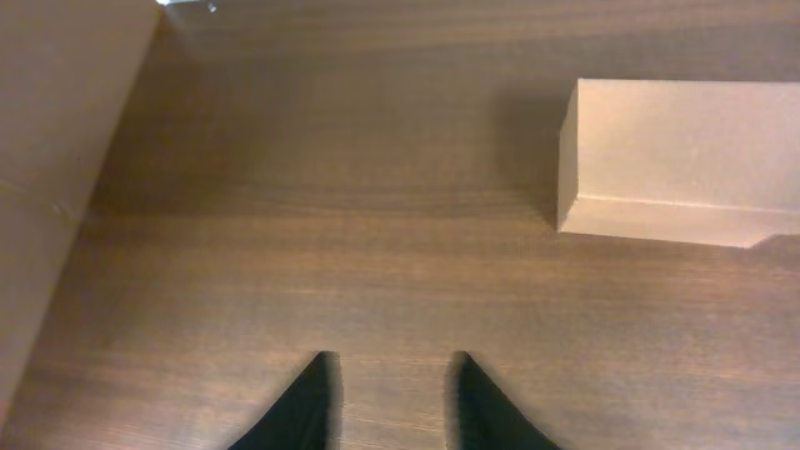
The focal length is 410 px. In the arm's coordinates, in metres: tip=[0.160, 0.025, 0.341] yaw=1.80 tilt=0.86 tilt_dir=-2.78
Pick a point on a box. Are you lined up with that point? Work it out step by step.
Box: pixel (681, 155)
Going straight down, the gripper lands at: (452, 387)
Error right in the image ≈ 0.219 m
Error up in the image ≈ 0.195 m
Image right, in the arm's axes = (cos(yaw), sin(yaw)) = (cos(1.80), sin(1.80)) = (-0.227, 0.974)
Image up, in the arm's axes = (-sin(yaw), cos(yaw)) = (-0.974, -0.227)
Move = error right * image right + error up * image up = 0.219 * (-0.227, 0.974) + 0.195 * (-0.974, -0.227) = (-0.240, 0.169) m
New position = tip + move = (0.160, 0.025) + (-0.240, 0.169) = (-0.080, 0.194) m
Distance to move = sqrt((-0.240)^2 + 0.169^2) = 0.294 m
Lined up (within 0.02 m)? 0.294 >= 0.02, so no
